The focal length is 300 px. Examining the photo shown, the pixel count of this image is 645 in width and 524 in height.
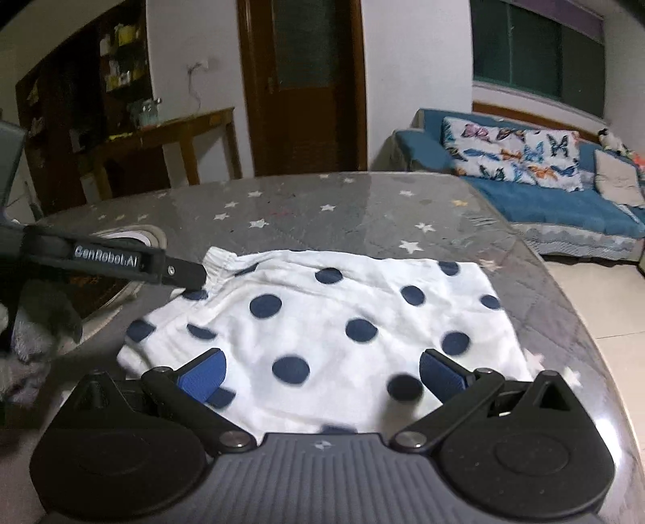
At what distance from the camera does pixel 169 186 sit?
2284 millimetres

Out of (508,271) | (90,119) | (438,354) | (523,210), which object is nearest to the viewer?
(438,354)

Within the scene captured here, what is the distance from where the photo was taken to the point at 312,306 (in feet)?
0.63

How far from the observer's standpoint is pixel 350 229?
35.2cm

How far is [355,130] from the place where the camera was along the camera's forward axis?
2000 mm

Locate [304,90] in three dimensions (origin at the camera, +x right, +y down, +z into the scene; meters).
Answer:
(-0.136, -1.435, 1.962)

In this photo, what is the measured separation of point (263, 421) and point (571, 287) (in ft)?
5.59

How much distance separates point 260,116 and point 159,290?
209.4cm

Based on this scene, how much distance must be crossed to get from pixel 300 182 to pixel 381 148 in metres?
1.72

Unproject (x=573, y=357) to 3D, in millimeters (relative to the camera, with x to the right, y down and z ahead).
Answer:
(201, 63, 169)

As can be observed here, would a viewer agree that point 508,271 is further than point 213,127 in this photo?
No

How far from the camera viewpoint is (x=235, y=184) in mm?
535

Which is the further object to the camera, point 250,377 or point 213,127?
point 213,127

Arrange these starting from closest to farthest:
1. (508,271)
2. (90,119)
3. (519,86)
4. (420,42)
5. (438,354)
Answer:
(438,354) → (508,271) → (420,42) → (519,86) → (90,119)

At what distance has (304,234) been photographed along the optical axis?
1.143 feet

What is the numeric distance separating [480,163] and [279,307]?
1815 mm

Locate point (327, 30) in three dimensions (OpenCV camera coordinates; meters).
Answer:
(0.042, -1.855, 1.658)

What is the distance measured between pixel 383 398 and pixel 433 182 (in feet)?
1.48

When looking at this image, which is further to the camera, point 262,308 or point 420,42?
point 420,42

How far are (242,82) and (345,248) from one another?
2.10 meters

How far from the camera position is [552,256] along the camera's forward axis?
4.373 ft

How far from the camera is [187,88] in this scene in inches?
70.41

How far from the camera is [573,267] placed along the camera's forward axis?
1.30 metres
